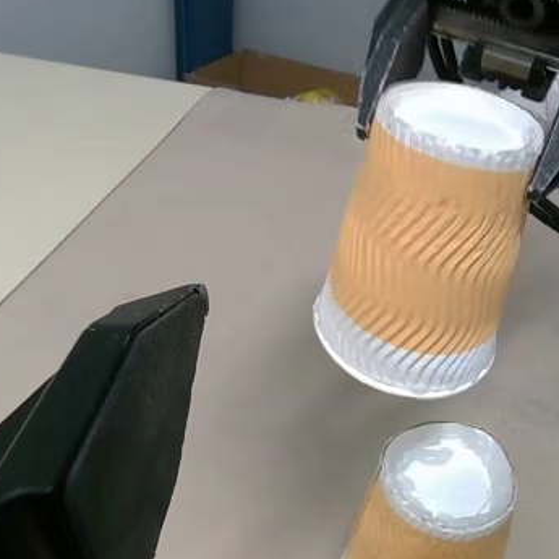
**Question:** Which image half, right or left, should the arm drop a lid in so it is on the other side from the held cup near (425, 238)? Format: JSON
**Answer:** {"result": "left"}

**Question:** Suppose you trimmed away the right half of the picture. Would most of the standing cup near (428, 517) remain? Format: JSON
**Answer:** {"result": "no"}

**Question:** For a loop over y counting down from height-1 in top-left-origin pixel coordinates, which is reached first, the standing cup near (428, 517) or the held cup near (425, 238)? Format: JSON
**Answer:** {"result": "the standing cup"}

